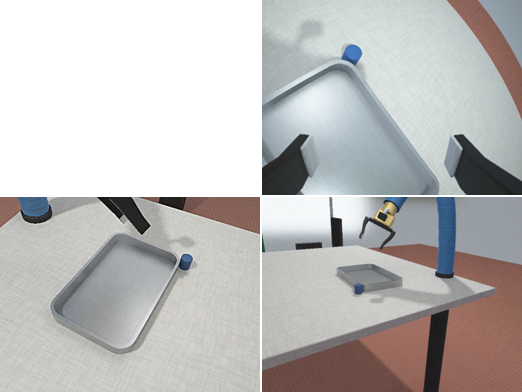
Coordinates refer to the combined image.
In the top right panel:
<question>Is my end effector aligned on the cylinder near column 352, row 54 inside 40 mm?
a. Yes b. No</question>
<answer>b.</answer>
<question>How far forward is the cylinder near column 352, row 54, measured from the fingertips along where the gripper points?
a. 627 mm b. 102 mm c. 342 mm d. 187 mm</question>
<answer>d.</answer>
